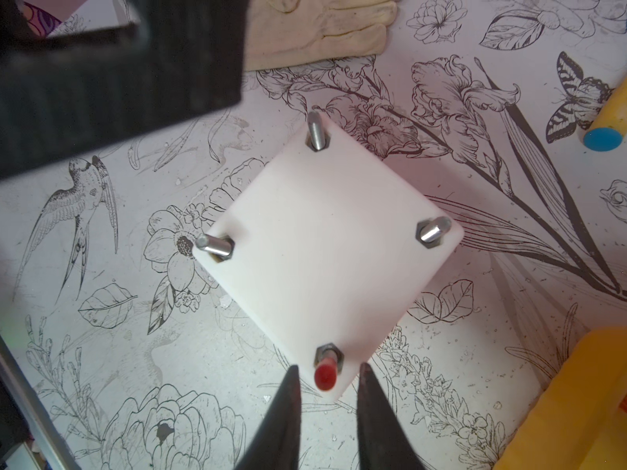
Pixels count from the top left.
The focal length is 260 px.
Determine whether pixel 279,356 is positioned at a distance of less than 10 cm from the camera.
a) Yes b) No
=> b
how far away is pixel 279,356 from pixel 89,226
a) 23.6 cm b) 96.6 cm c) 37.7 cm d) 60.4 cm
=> a
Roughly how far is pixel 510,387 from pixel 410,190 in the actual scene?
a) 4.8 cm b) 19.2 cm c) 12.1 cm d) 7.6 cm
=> b
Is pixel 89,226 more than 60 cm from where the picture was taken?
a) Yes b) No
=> b
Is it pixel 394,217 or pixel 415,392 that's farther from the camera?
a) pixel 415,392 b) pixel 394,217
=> a
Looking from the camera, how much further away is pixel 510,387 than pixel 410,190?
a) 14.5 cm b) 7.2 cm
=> b
